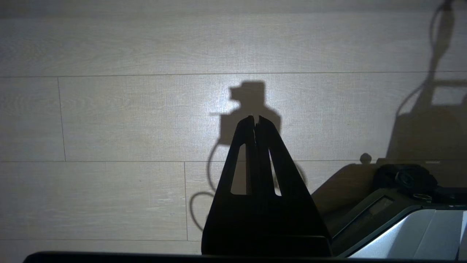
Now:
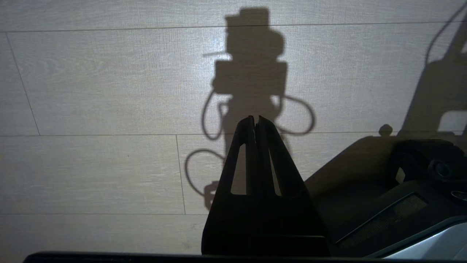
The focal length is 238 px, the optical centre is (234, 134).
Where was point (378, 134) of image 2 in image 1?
[360, 162]
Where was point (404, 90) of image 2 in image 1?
[375, 124]
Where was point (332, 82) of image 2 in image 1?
[315, 117]
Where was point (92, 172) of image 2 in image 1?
[105, 196]
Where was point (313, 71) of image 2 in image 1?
[299, 108]
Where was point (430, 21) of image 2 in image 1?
[386, 71]
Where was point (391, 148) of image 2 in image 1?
[372, 176]
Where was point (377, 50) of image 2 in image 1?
[349, 92]
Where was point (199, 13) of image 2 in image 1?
[208, 64]
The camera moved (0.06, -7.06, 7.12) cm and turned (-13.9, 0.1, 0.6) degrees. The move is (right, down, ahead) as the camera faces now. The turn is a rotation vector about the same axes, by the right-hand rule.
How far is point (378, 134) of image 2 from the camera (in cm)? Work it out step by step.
Match in image 1: (360, 162)
Lens distortion: small
Without the rotation = (360, 162) rotated by (13.9, -0.1, -0.6) degrees = (360, 103)
Shift in y = 103 - 134 = -31 px
Pixels from centre = 103 - 134 = -31 px
Depth = (focal length × move down - pixels from centre × move ahead) / shift = (238 × (-7.06) - (-31) × 7.12) / (-31) = (-1680.28 - (-220.72)) / (-31) = -1459.56 / (-31) = 47.1 cm
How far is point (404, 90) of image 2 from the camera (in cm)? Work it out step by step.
Match in image 1: (375, 124)
Lens distortion: small
Without the rotation = (375, 124) rotated by (13.9, -0.1, -0.6) degrees = (380, 63)
Shift in y = 63 - 90 = -27 px
Pixels from centre = 63 - 134 = -71 px
Depth = (focal length × move down - pixels from centre × move ahead) / shift = (238 × (-7.06) - (-71) × 7.12) / (-27) = (-1680.28 - (-505.52)) / (-27) = -1174.76 / (-27) = 43.5 cm
